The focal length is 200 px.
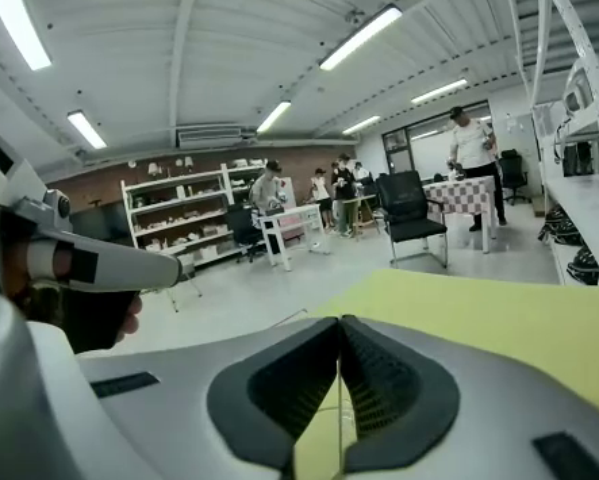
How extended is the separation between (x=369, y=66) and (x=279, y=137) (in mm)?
2798

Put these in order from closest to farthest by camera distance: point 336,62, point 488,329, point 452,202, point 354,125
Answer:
point 488,329 < point 452,202 < point 336,62 < point 354,125

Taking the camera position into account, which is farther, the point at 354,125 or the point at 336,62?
the point at 354,125

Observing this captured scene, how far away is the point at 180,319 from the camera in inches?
81.00

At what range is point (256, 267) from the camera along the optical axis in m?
3.33

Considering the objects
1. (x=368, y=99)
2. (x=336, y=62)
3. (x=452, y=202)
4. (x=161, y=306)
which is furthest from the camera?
(x=368, y=99)

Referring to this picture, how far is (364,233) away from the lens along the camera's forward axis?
3.65 meters

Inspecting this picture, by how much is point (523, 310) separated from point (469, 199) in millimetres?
1790

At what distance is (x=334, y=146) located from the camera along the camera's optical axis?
17.884ft

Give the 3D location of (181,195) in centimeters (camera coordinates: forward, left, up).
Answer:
(364.0, 221.8, 77.9)

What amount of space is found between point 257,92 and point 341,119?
7.678 ft

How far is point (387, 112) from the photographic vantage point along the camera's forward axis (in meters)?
4.00

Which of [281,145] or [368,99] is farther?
[281,145]

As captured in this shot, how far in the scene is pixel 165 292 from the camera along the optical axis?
3056mm

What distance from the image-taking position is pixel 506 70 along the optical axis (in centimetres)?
188.9

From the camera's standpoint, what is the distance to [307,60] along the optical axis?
223.1 centimetres

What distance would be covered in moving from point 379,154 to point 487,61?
3244 mm

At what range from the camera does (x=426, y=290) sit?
398 mm

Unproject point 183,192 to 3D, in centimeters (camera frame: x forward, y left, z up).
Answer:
(364.6, 219.9, 83.1)

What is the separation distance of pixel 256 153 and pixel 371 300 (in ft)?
16.06

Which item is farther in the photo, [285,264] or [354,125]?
[354,125]

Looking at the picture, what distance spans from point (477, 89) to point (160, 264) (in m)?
5.61

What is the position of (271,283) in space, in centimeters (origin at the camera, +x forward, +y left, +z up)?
(250.8, 34.7, -52.2)
